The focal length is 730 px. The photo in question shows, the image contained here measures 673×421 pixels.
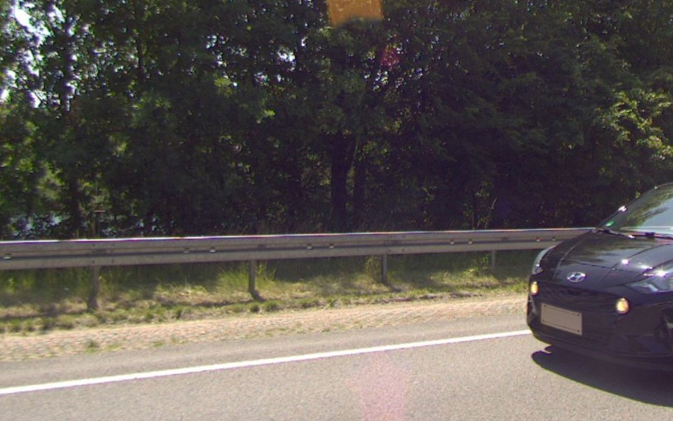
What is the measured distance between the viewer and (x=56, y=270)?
10.7m

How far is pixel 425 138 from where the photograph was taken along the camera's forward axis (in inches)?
600

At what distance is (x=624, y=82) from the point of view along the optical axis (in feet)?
55.8

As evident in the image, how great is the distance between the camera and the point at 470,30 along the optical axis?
15.7m

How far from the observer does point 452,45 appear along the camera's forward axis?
1679 centimetres

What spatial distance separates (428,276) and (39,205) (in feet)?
18.9

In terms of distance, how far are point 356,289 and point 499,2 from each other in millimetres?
8194

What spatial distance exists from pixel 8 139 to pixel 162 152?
8.34 ft

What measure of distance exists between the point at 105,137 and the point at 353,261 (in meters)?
4.51

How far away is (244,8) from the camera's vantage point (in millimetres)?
13849

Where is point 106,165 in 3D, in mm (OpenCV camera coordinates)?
(-3538, -684, 11680)

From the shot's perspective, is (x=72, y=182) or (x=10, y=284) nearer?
(x=10, y=284)

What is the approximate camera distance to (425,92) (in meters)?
18.7

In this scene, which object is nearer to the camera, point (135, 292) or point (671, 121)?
point (135, 292)

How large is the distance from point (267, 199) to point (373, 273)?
6166mm

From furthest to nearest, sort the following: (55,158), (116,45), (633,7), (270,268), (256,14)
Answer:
(633,7) > (256,14) > (116,45) > (270,268) > (55,158)

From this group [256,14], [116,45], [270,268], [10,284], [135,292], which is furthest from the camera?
[256,14]

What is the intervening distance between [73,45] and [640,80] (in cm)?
1280

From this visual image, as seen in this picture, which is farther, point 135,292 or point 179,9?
point 179,9

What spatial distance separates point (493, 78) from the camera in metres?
15.2

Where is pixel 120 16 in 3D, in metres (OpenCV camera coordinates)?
(-4.01, -3.48, 13.92)

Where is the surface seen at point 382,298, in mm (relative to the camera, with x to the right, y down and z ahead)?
(635, 1133, 9954)

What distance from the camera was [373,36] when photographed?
18.0 m
